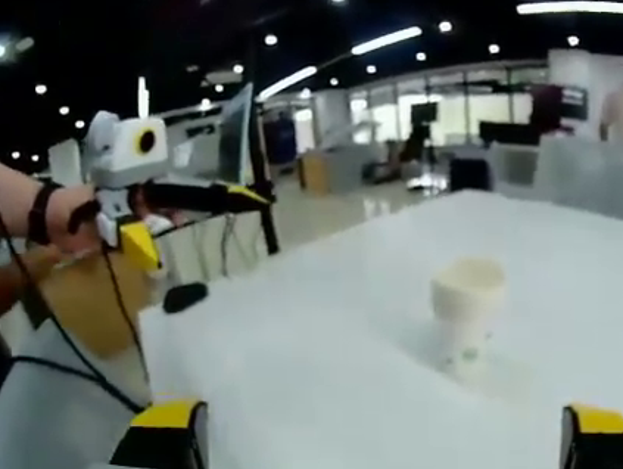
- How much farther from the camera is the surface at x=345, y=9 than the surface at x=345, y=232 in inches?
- The range offset of the surface at x=345, y=9 beyond the surface at x=345, y=232 is 102.4 inches.
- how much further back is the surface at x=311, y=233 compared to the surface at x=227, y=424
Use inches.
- From the camera, the surface at x=311, y=233 is more distant than the surface at x=227, y=424 by 125.2 inches.
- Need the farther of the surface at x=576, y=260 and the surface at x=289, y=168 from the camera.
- Of the surface at x=576, y=260 and the surface at x=289, y=168, the one farther from the camera is the surface at x=289, y=168.
